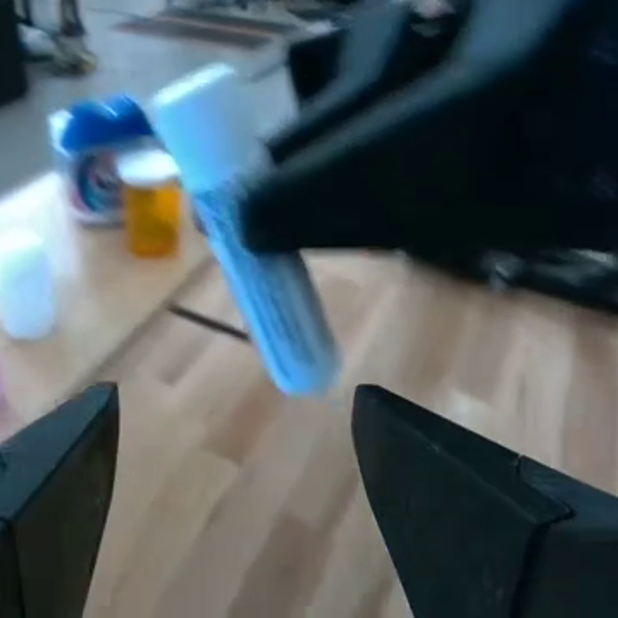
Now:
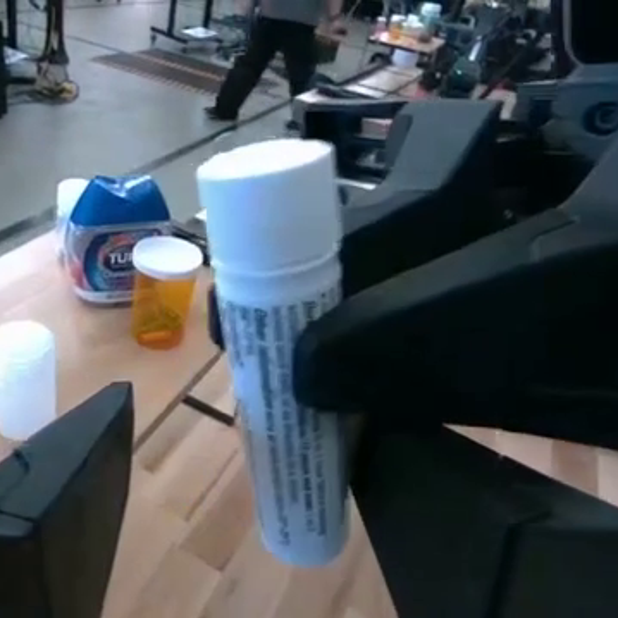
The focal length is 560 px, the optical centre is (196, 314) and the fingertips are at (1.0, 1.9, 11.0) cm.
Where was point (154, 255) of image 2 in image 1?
[136, 167]
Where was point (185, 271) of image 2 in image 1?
[164, 177]
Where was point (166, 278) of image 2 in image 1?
[149, 187]
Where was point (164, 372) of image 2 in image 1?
[158, 277]
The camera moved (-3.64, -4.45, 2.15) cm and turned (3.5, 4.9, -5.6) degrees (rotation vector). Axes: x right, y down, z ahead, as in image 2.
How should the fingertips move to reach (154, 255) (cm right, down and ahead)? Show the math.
Same point in image 1: (136, 167)
Lens distortion: small
With the camera's turn undone = (136, 167) rotated by (-3.5, -4.9, 5.6) degrees = (101, 194)
Shift in y = 194 - 255 = -61 px
Pixels from centre = 194 - 314 = -120 px
Depth = (focal length * move down - pixels from centre * move ahead) / shift = (560 * (-4.45) - (-120) * 2.15) / (-61) = (-2492 - (-258)) / (-61) = -2234 / (-61) = 36.6 cm
Right of the camera = (x - centre x) * depth / focal length = (154 - 196) * 36.6 / 560 = -2.7 cm
Down from the camera = (y - centre y) * depth / focal length = (255 - 314) * 36.6 / 560 = -3.9 cm
From the fingertips = (right, down, depth) - fingertips = (-2.7, -3.9, 36.6) - (1.0, 1.9, 11.0) = (-3.7, -5.8, 25.6) cm
Between the fingers? no
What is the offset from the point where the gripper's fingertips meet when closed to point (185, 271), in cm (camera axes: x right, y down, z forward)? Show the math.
Same point in image 1: (164, 177)
Lens distortion: small
With the camera's turn undone = (164, 177) rotated by (-3.5, -4.9, 5.6) degrees = (128, 207)
Shift in y = 207 - 271 = -64 px
Pixels from centre = 207 - 314 = -107 px
Depth = (focal length * move down - pixels from centre * move ahead) / shift = (560 * (-4.45) - (-107) * 2.15) / (-64) = (-2492 - (-230.05)) / (-64) = -2261.95 / (-64) = 35.3 cm
Right of the camera = (x - centre x) * depth / focal length = (185 - 196) * 35.3 / 560 = -0.7 cm
Down from the camera = (y - centre y) * depth / focal length = (271 - 314) * 35.3 / 560 = -2.7 cm
From the fingertips = (right, down, depth) - fingertips = (-0.7, -2.7, 35.3) - (1.0, 1.9, 11.0) = (-1.7, -4.6, 24.3) cm
Between the fingers? no
